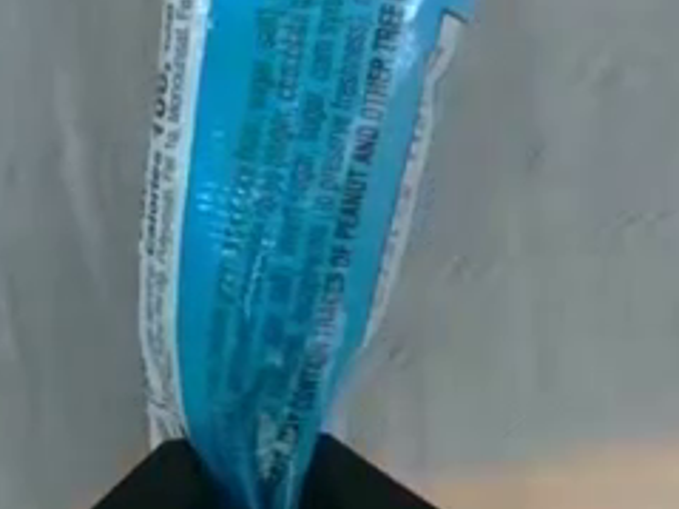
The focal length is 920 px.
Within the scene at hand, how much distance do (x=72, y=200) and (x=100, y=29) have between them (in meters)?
0.023

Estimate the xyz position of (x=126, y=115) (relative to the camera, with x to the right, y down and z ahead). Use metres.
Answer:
(-0.029, -0.019, 0.122)

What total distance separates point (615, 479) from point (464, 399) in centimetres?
2.8

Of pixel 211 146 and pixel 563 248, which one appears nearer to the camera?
pixel 211 146

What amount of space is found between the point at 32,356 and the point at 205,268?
51 mm

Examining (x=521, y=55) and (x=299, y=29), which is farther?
(x=521, y=55)

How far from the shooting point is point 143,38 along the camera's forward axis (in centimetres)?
12.2

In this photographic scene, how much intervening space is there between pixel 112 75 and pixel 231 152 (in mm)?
47

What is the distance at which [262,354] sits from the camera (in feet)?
0.285

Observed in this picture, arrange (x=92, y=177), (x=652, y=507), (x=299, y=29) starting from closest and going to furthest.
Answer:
1. (x=299, y=29)
2. (x=92, y=177)
3. (x=652, y=507)

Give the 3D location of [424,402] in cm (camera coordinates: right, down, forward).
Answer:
(1.2, 2.2, 13.9)

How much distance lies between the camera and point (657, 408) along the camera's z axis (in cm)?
14.8

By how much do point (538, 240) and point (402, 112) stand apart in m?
0.060

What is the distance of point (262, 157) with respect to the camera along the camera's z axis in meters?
0.083

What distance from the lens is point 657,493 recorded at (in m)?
0.150

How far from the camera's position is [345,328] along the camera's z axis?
0.088 meters

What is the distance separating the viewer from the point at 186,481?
0.288 feet

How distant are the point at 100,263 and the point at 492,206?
5.6cm

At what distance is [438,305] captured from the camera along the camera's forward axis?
13.7 centimetres

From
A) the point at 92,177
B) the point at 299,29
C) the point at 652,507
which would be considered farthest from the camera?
the point at 652,507

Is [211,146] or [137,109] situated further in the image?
[137,109]

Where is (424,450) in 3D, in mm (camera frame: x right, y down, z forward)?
(12, 29, 140)

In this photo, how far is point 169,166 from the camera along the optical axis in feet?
0.278
